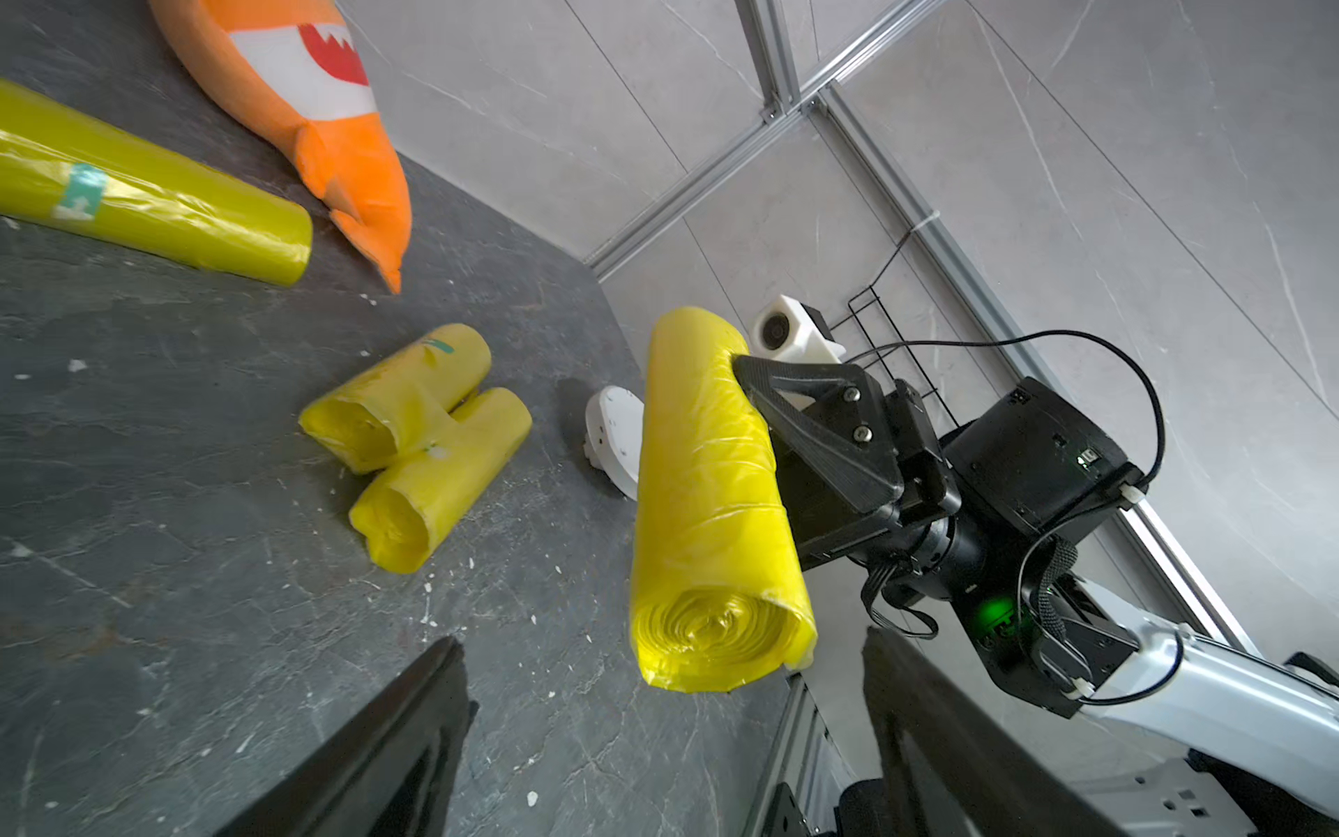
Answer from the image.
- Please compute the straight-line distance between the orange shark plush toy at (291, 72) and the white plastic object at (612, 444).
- 35.2 cm
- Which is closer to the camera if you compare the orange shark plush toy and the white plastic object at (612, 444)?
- the orange shark plush toy
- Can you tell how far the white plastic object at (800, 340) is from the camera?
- 26.0 cm
